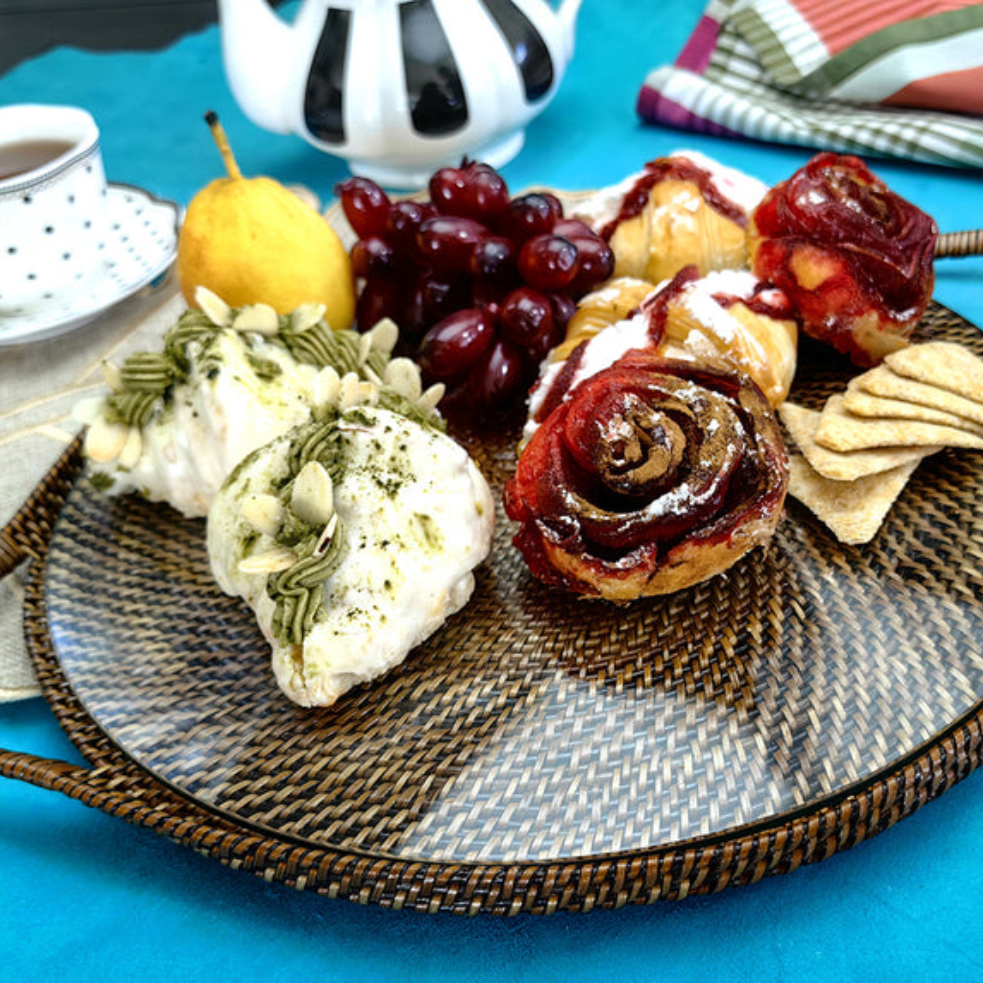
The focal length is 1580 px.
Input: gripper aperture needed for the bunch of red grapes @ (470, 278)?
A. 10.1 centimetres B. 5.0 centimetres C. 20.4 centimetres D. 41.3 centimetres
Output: A.
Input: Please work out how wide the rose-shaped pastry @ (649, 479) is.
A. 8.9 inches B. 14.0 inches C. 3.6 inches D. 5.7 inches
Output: C.
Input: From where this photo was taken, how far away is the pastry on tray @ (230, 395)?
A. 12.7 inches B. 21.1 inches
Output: B.
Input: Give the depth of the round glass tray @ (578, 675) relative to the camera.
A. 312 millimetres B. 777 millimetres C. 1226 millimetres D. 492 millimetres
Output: D.
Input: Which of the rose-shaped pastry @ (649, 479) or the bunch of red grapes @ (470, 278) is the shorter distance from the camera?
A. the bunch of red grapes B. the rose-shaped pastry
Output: B.
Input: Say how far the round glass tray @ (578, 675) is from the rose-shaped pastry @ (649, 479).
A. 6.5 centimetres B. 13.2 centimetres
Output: A.
